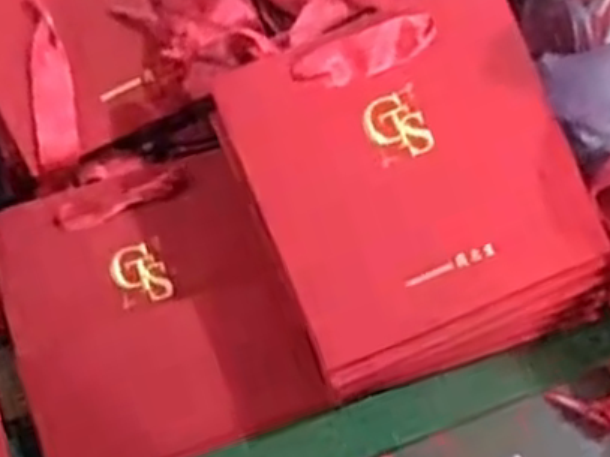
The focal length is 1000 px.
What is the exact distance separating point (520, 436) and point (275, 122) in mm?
205

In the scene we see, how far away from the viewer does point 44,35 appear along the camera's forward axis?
481 mm

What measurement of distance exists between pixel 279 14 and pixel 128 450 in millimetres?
230

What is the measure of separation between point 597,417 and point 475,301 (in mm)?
94

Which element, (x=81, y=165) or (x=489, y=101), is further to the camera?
(x=81, y=165)

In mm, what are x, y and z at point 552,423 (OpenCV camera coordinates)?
(123, 97, 508)

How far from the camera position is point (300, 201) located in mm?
444

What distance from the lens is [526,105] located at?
45.5 cm

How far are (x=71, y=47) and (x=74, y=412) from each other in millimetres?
179

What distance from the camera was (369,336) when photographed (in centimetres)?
44.9

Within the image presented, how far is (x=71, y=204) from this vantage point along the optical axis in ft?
1.62

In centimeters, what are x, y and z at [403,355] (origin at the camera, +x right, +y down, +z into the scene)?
(4.5, 5.8, 45.7)

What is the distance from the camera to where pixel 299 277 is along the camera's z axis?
441mm

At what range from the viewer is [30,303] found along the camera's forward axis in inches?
19.08

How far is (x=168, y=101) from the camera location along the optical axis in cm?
49.2

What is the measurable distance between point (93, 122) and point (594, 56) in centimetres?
23.9

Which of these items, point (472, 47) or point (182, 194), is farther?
point (182, 194)

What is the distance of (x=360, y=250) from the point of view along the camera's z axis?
448 millimetres

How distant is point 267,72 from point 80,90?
0.336 feet

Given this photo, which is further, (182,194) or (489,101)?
(182,194)

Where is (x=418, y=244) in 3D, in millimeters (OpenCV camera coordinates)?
(51, 7, 452)
